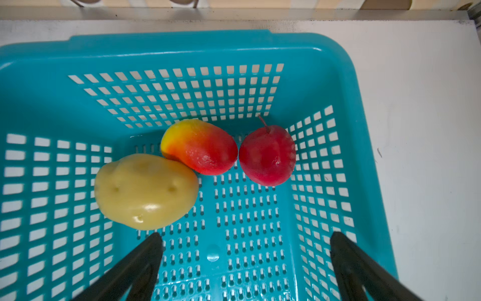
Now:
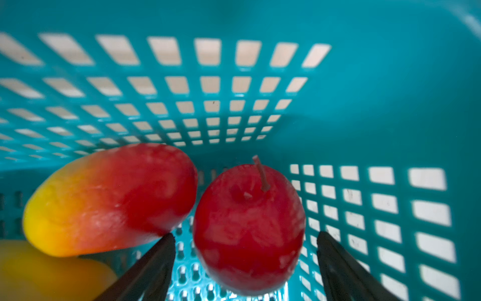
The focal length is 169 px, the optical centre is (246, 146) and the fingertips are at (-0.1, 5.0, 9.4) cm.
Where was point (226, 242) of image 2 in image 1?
[255, 157]
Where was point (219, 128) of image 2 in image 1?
[243, 105]
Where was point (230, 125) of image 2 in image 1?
[249, 103]
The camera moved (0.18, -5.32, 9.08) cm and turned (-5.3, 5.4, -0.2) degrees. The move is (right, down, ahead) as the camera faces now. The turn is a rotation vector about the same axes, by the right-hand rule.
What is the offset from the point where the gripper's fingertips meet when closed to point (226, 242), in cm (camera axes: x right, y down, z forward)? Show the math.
In image 1: (255, 157)
Lens distortion: small
Without the rotation = (255, 157) rotated by (5.3, -5.4, 0.2) degrees = (239, 141)
Shift in y = 141 − 242 = -101 px
Pixels from centre = 141 − 146 = -5 px
Depth = (focal length × move down − pixels from centre × move ahead) / shift = (169 × (-5.32) − (-5) × 9.08) / (-101) = (-899.08 − (-45.4)) / (-101) = -853.68 / (-101) = 8.5 cm
Right of the camera ≈ -1.0 cm
Down from the camera ≈ 4.5 cm
Offset = (right, down, depth) − fingertips = (-1.0, 4.5, 8.5) − (-0.1, 5.0, 9.4) = (-0.9, -0.5, -0.9) cm
Would the fingertips close on that exact spot? yes
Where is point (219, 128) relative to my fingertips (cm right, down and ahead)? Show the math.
In image 1: (243, 105)
Lens distortion: small, but non-square pixels can throw off triangulation
Depth by eye ≈ 9.4 cm
Right of the camera = (x − centre x) × depth / focal length = (219 − 246) × 9.4 / 169 = -1.5 cm
Down from the camera = (y − centre y) × depth / focal length = (128 − 146) × 9.4 / 169 = -1.0 cm
Offset = (right, down, depth) − fingertips = (-1.5, -1.0, 9.4) − (-0.1, 5.0, 9.4) = (-1.4, -6.0, 0.0) cm
Would the fingertips close on that exact spot? no
